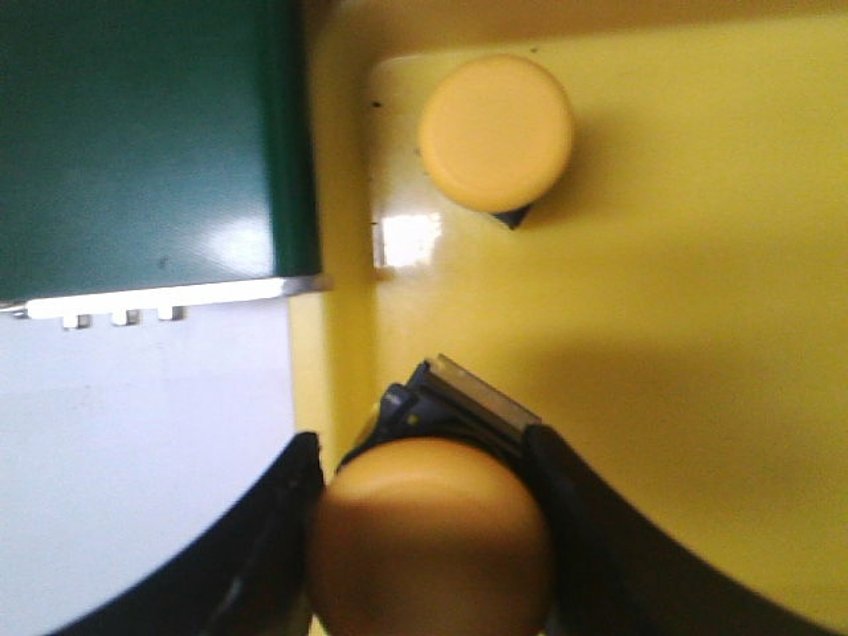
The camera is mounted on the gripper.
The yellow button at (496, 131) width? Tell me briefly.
Looks like 3.8 centimetres.
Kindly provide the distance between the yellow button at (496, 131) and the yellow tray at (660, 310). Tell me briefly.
It's about 10.8 centimetres.
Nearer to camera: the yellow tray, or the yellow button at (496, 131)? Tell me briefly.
The yellow button is closer.
